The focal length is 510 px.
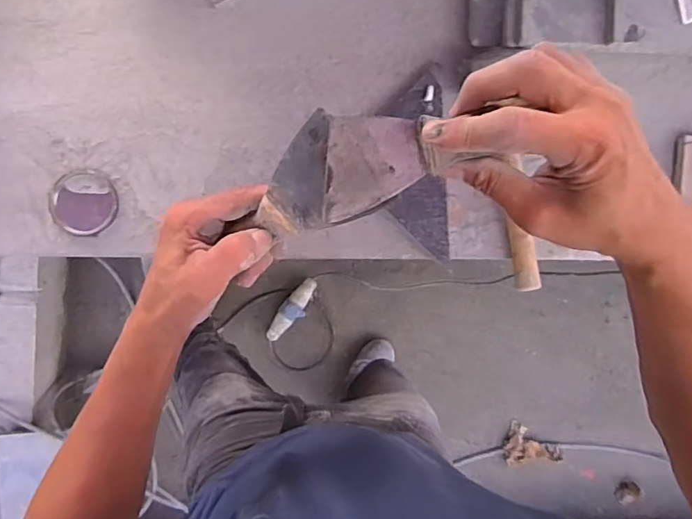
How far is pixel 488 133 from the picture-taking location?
0.275 metres

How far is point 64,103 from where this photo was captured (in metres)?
0.679

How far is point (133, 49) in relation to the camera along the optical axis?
27.21 inches

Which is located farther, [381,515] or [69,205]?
[69,205]

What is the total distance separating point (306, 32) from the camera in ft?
2.399

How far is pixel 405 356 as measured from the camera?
4.971ft

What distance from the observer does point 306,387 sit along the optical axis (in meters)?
1.484

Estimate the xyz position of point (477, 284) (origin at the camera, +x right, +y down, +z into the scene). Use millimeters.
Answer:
(386, 73, 1540)

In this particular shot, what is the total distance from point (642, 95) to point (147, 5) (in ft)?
2.436

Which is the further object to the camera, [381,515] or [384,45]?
[384,45]

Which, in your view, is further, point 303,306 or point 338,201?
point 303,306

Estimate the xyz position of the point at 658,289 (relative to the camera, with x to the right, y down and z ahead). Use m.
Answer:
(0.188, 0.018, 0.322)

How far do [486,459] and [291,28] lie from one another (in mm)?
1344

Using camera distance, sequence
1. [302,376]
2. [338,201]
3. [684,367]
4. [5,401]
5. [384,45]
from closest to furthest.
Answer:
[338,201] → [684,367] → [384,45] → [5,401] → [302,376]

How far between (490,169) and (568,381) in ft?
4.746

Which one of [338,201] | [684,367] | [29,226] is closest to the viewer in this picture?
[338,201]

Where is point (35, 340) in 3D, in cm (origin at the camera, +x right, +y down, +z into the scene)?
(-77.8, 20.3, 122.2)

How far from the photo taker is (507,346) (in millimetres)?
1574

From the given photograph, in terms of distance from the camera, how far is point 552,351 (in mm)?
1564

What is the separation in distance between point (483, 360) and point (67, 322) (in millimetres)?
1219

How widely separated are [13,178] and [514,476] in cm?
150.4

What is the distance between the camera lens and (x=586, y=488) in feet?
5.422

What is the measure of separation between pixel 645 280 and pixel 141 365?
343 millimetres
